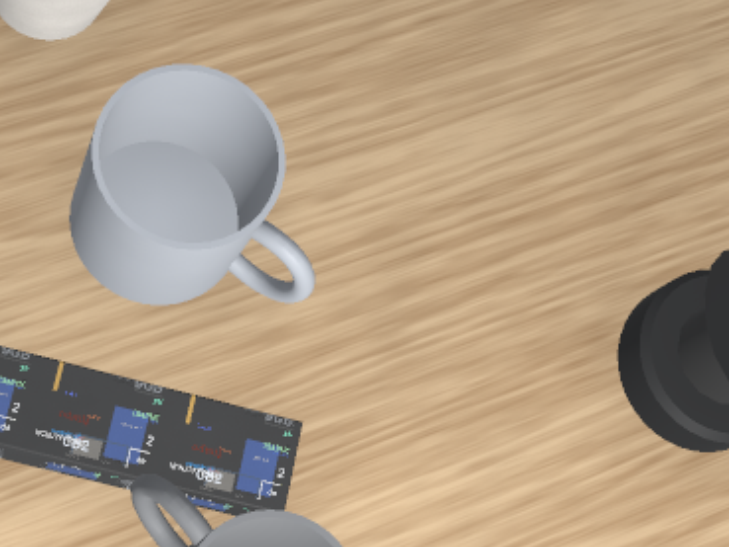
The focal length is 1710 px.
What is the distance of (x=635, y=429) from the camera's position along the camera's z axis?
0.86 m

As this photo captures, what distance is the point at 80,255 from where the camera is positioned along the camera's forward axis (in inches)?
31.72

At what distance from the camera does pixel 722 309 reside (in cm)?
76.8

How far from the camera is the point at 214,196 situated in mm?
829

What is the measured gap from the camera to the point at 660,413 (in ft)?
2.75
